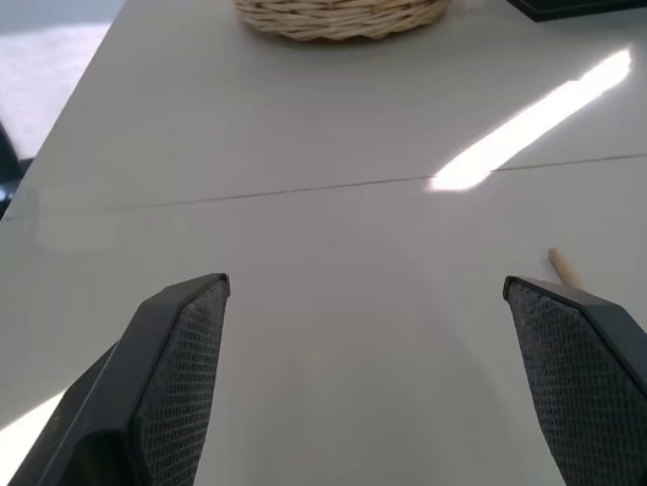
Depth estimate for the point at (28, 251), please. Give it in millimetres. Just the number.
254
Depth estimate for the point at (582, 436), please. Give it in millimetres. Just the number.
73
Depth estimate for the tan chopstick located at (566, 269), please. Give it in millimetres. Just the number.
208
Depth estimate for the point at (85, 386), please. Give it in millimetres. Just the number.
63
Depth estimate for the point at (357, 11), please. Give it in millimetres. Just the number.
390
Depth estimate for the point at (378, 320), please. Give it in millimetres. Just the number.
192
